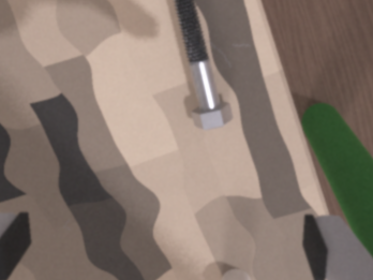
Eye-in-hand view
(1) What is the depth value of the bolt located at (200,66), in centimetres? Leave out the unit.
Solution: 21.7
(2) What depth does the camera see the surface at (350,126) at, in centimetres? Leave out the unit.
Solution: 117.3
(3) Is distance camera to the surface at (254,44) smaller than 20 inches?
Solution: yes
